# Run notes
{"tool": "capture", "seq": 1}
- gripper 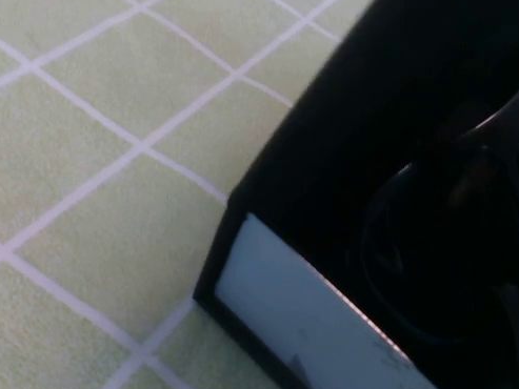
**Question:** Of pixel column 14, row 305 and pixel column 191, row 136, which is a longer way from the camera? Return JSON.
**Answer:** {"estimate": "pixel column 191, row 136"}

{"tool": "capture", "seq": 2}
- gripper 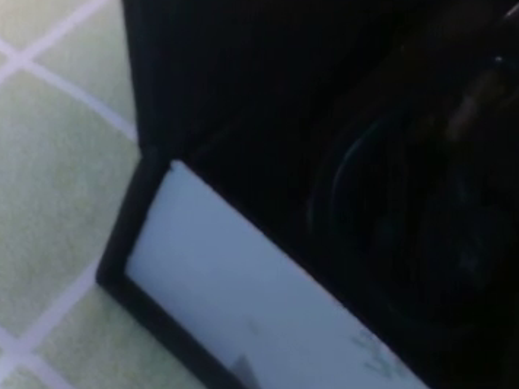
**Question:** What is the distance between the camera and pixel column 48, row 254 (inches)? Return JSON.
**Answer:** {"estimate_in": 6.1}

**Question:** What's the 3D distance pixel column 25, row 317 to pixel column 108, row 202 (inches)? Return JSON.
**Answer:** {"estimate_in": 1.1}

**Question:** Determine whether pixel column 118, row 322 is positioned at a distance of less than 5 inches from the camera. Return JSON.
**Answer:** {"estimate": false}

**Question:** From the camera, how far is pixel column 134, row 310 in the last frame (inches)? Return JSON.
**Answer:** {"estimate_in": 5.9}

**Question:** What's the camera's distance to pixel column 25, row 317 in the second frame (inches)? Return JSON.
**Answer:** {"estimate_in": 5.8}

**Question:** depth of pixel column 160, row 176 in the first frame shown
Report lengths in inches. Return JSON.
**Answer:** {"estimate_in": 7.1}

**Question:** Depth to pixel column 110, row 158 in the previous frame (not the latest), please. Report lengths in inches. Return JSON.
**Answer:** {"estimate_in": 7.0}

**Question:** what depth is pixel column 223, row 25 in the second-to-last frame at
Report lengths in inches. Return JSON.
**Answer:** {"estimate_in": 9.1}

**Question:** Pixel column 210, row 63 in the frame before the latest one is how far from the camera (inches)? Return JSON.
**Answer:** {"estimate_in": 8.5}

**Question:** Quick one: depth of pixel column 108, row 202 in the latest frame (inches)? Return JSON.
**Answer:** {"estimate_in": 6.5}

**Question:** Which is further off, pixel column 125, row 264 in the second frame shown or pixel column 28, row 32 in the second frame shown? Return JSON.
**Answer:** {"estimate": "pixel column 28, row 32 in the second frame shown"}

